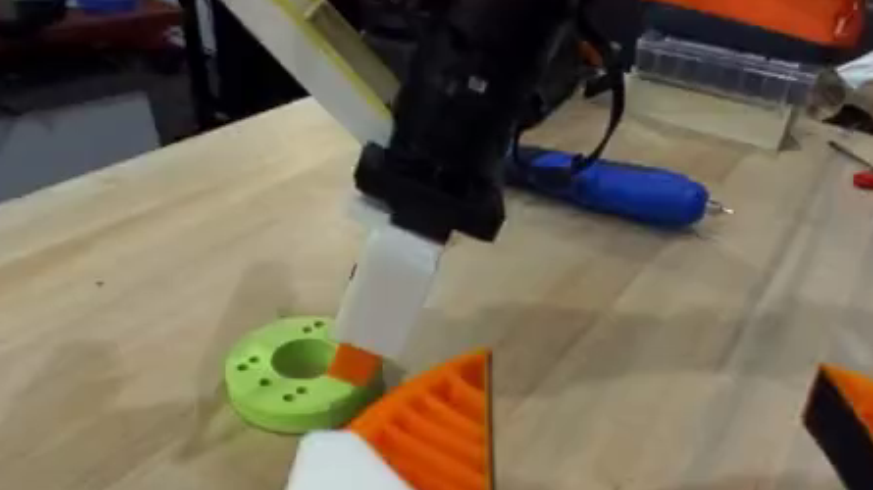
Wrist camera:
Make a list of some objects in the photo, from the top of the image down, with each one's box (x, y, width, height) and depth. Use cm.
blue electric screwdriver: [506, 145, 226, 84], 60.0 cm
green round disc: [224, 318, 159, 115], 40.0 cm

